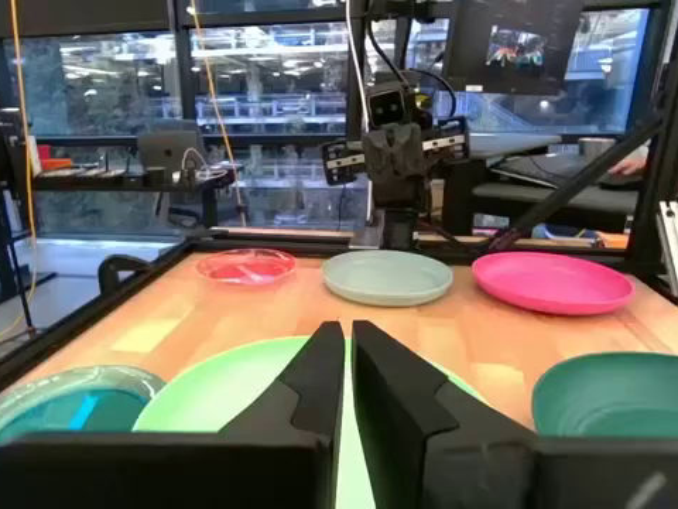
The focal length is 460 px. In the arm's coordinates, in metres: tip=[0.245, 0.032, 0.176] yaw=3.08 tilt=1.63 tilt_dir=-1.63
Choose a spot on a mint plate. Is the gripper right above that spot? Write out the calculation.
Mint plate: pixel (226, 396)
Going straight down, the gripper lands: below the picture
Error right in the picture ~ -0.071 m
Error up in the picture ~ 0.221 m
Picture right, in the arm's axes = (cos(yaw), sin(yaw)) = (cos(3.08), sin(3.08)) = (-0.998, 0.062)
Picture up, in the arm's axes = (-sin(yaw), cos(yaw)) = (-0.062, -0.998)
Move = error right * picture right + error up * picture up = -0.071 * (-0.998, 0.062) + 0.221 * (-0.062, -0.998) = (0.057, -0.225) m
Target = tip + move = (0.245, 0.032) + (0.057, -0.225) = (0.302, -0.193) m
Length of the move = sqrt(0.057**2 + (-0.225)**2) = 0.232 m
Lined up (within 0.02 m)? 0.232 >= 0.02, so no
